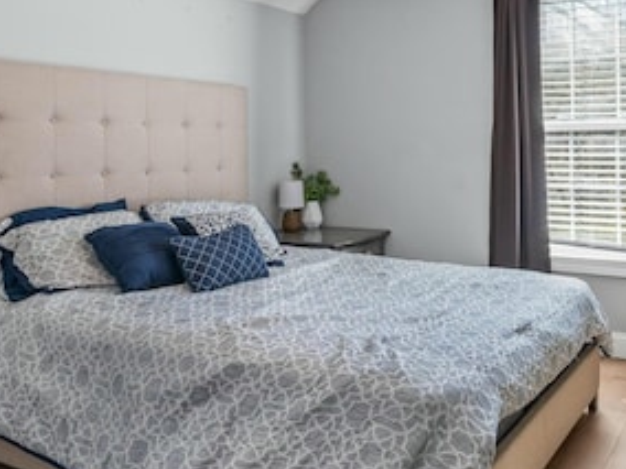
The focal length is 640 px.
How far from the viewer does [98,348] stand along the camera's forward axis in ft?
8.06

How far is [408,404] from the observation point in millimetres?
1731

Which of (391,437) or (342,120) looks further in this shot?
(342,120)

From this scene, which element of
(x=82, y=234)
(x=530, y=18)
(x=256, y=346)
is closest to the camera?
(x=256, y=346)

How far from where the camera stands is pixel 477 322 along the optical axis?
2.29 metres

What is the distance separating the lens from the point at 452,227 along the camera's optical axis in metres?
4.23

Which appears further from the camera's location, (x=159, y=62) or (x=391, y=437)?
(x=159, y=62)

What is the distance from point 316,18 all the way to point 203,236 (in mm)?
2322

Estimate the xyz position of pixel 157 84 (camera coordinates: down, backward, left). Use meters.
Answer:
(-0.86, -3.72, 0.85)

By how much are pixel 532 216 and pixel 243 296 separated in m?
1.95

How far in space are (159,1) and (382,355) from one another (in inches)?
108

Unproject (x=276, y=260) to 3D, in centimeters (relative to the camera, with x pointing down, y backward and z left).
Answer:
(12, -341, 16)

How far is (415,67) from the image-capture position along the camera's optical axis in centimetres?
424

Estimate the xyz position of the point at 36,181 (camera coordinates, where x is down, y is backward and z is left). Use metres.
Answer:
(-0.27, -3.25, 1.25)

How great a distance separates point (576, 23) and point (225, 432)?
304 centimetres

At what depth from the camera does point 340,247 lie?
159 inches

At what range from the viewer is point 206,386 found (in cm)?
213

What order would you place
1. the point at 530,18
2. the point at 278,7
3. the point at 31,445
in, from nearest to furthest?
the point at 31,445
the point at 530,18
the point at 278,7

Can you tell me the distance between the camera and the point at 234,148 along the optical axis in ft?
13.9

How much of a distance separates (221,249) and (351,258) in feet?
2.47

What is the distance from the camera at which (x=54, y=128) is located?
330 cm

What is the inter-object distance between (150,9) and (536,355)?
9.45ft

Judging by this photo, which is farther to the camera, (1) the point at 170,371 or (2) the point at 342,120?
(2) the point at 342,120
